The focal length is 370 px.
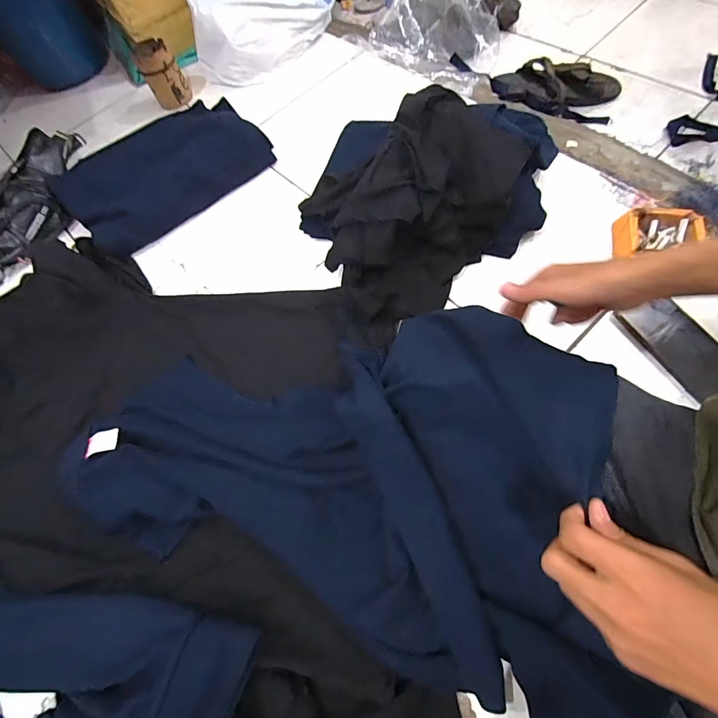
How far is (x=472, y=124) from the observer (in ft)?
1.904

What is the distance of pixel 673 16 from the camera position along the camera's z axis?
2.972 feet

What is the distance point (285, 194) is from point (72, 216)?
0.477m

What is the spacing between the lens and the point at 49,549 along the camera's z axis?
1.682 ft

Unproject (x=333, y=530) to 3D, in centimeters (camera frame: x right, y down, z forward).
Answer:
(-3.1, 21.0, 45.4)

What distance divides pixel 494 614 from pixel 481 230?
1.683 ft

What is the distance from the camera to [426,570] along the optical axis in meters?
0.420

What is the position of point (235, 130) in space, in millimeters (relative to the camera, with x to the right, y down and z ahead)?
(-266, -495, 802)

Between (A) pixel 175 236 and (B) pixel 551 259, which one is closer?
(B) pixel 551 259

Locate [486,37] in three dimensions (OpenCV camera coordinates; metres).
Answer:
(0.315, -0.792, 0.915)

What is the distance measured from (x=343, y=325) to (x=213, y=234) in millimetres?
381

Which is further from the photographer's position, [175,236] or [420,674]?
[175,236]

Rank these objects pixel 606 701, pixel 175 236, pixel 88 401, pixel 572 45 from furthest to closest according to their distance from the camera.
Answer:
pixel 572 45 > pixel 175 236 > pixel 88 401 > pixel 606 701

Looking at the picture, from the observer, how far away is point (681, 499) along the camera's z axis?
12.85 inches

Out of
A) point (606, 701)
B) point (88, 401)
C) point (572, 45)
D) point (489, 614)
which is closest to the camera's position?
point (606, 701)

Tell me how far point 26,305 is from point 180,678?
63.5 cm

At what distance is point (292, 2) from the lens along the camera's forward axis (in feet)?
2.952

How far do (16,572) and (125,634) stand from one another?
7.50 inches

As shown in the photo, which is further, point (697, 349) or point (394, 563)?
point (697, 349)

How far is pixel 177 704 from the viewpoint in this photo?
0.380 meters

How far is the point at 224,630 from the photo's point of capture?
41.8cm

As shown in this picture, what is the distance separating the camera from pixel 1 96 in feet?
3.372

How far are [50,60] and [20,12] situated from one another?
0.100 metres
